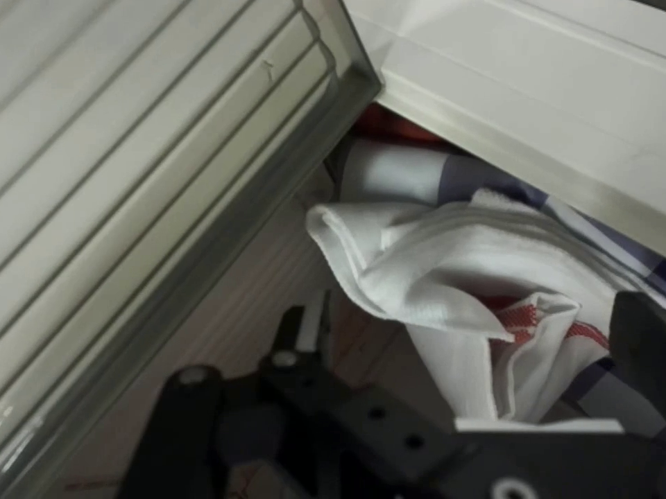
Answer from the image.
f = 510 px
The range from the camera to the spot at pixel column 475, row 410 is 21.0 cm.
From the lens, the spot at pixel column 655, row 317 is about 13.1 cm away.
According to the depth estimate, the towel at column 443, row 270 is 19.7 cm from the camera.
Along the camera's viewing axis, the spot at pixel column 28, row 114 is 11.3 cm out.
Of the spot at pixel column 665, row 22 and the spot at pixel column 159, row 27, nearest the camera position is the spot at pixel column 159, row 27.
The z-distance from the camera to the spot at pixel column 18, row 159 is 11.6 cm.
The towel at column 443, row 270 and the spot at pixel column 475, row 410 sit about 6.3 cm from each other.
